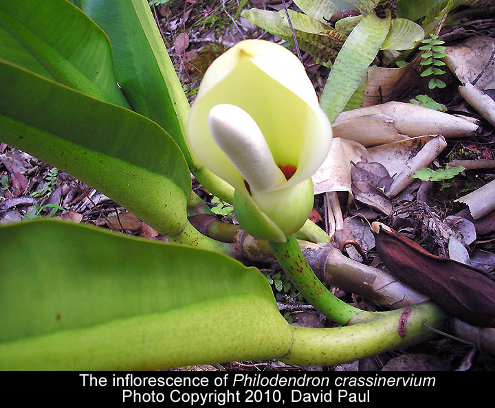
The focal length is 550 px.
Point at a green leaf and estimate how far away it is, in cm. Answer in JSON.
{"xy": [353, 62], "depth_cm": 43.0}
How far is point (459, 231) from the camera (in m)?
0.40
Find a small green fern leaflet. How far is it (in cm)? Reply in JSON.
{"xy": [433, 60], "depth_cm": 47.7}
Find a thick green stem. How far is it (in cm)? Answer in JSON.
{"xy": [363, 337], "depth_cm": 34.8}
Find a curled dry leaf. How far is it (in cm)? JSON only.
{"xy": [415, 119], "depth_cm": 46.8}
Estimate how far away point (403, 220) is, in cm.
42.5
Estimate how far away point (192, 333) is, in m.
0.27
